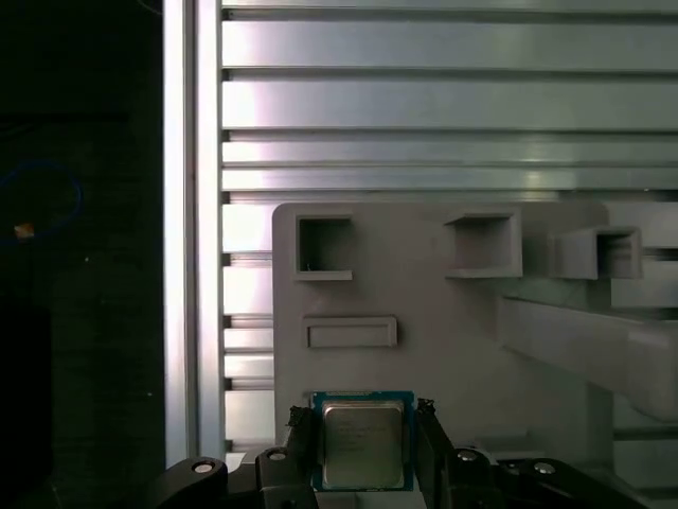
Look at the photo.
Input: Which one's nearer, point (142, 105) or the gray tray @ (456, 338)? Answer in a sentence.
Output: Between point (142, 105) and the gray tray @ (456, 338), the one closer to the camera is the gray tray @ (456, 338).
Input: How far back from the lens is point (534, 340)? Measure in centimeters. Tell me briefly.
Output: The range from the camera to point (534, 340) is 22.3 centimeters.
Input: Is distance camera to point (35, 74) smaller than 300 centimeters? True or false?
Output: true
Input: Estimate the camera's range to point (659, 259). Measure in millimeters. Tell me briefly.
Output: From the lens, point (659, 259) is about 280 millimeters away.
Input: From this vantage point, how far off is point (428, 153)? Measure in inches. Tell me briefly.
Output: The distance from the camera to point (428, 153) is 10.8 inches.
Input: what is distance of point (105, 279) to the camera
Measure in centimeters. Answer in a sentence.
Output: In this image, the depth of point (105, 279) is roughly 110.2 centimeters.
